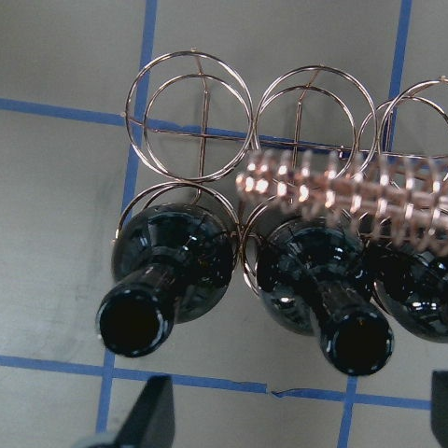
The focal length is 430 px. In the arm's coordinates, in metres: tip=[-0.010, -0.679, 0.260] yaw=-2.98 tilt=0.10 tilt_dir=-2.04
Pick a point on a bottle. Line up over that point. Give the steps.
Bottle: at (173, 256)
Going straight down, the gripper lands at: (278, 322)
Offset right in the picture ≈ -0.056 m
Offset up in the picture ≈ 0.044 m
Picture right, in the arm's axes = (cos(yaw), sin(yaw)) = (cos(-2.98), sin(-2.98)) = (-0.987, -0.161)
Picture up, in the arm's axes = (-sin(yaw), cos(yaw)) = (0.161, -0.987)
Move = offset right · picture right + offset up · picture up = -0.056 · (-0.987, -0.161) + 0.044 · (0.161, -0.987) = (0.062, -0.034) m
Goal = tip + move = (-0.010, -0.679) + (0.062, -0.034) = (0.052, -0.713) m
Length of the move = √(0.062² + (-0.034)²) = 0.071 m
Lined up before the move (within 0.02 m)? 0.071 ≥ 0.02, so no
